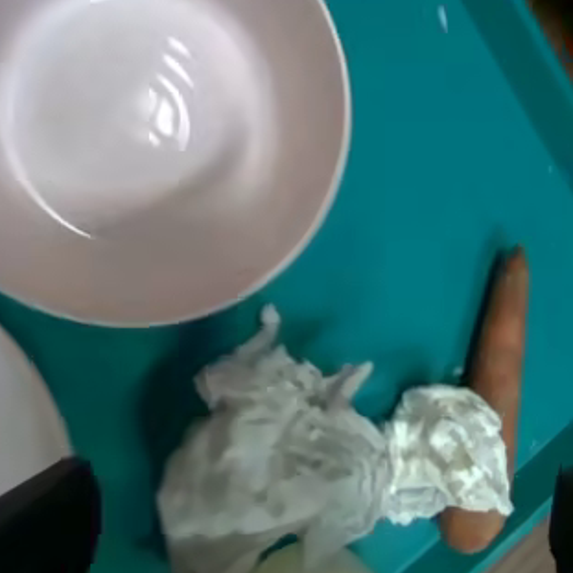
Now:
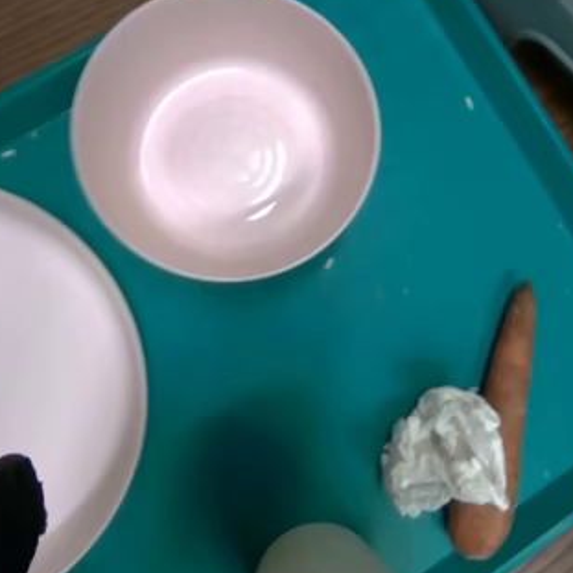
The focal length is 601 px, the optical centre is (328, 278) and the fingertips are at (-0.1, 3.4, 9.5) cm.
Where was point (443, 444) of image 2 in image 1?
[437, 452]
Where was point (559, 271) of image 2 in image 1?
[550, 225]
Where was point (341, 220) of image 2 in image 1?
[309, 222]
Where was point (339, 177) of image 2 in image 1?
[294, 148]
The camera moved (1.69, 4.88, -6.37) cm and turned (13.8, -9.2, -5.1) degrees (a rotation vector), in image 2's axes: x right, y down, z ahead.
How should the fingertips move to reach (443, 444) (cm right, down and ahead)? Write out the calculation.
Same point in image 1: (437, 452)
Lens distortion: small
Corrected for the turn = (437, 452) rotated by (-13.8, 9.2, 5.1) degrees = (534, 653)
Disparity in y = 653 − 444 = 209 px
Pixels from centre = 653 − 278 = 375 px
Depth = (focal length × move down − pixels from centre × move ahead) ÷ disparity = (601 × 4.88 − 375 × (-6.37)) ÷ 209 = (2932.88 − (-2388.75)) ÷ 209 = 5321.63 ÷ 209 = 25.5 cm
Right of the camera = (x − centre x) × depth ÷ focal length = (443 − 328) × 25.5 ÷ 601 = 4.9 cm
Down from the camera = (y − centre y) × depth ÷ focal length = (444 − 278) × 25.5 ÷ 601 = 7.0 cm
Offset = (right, down, depth) − fingertips = (4.9, 7.0, 25.5) − (-0.1, 3.4, 9.5) = (5.0, 3.6, 16.0) cm
Between the fingers? no
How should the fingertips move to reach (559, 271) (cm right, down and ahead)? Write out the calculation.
Same point in image 1: (550, 225)
Lens distortion: small
Corrected for the turn = (550, 225) rotated by (-13.8, 9.2, 5.1) degrees = (669, 399)
Disparity in y = 399 − 271 = 128 px
Pixels from centre = 399 − 278 = 121 px
Depth = (focal length × move down − pixels from centre × move ahead) ÷ disparity = (601 × 4.88 − 121 × (-6.37)) ÷ 128 = (2932.88 − (-770.77)) ÷ 128 = 3703.65 ÷ 128 = 28.9 cm
Right of the camera = (x − centre x) × depth ÷ focal length = (559 − 328) × 28.9 ÷ 601 = 11.1 cm
Down from the camera = (y − centre y) × depth ÷ focal length = (271 − 278) × 28.9 ÷ 601 = -0.3 cm
Offset = (right, down, depth) − fingertips = (11.1, -0.3, 28.9) − (-0.1, 3.4, 9.5) = (11.2, -3.7, 19.4) cm
Between the fingers? no
